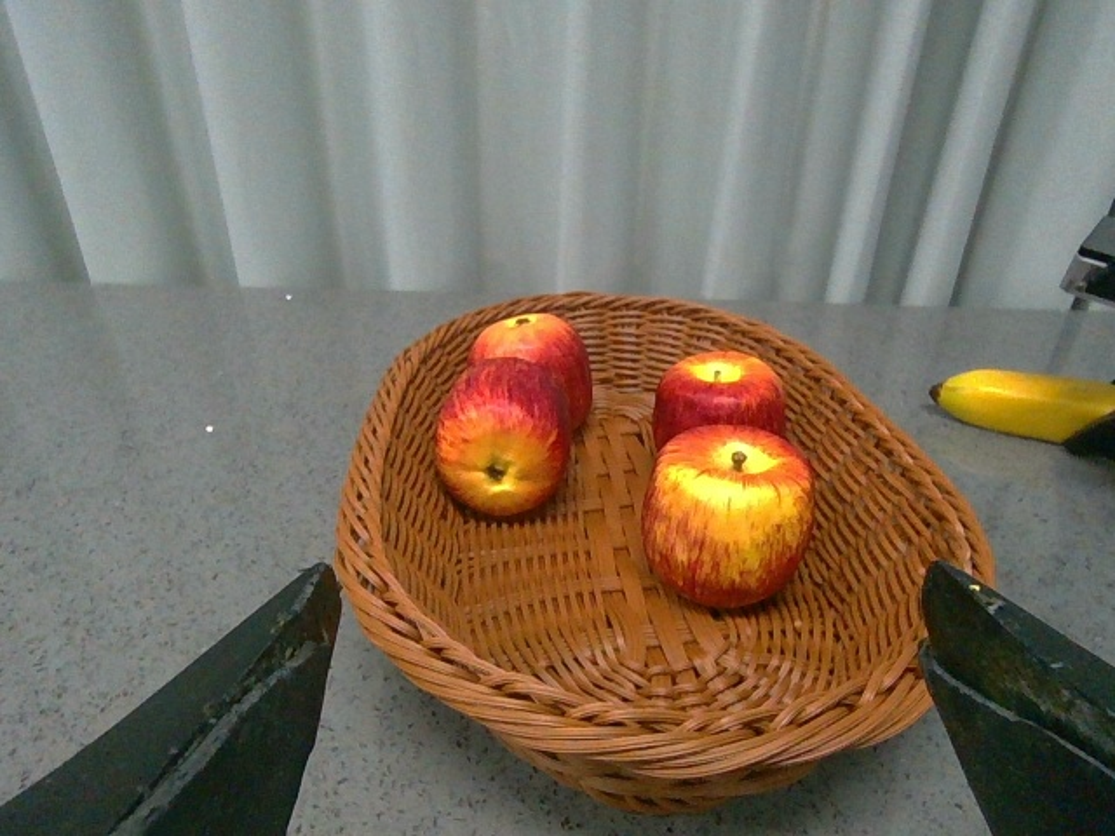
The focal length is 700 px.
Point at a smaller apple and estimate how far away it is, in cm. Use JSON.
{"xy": [715, 387], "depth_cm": 33.4}
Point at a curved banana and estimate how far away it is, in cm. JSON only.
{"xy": [1047, 408], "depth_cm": 43.1}
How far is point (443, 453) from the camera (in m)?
0.32
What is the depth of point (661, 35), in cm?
58.5
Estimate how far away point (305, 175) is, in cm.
64.3
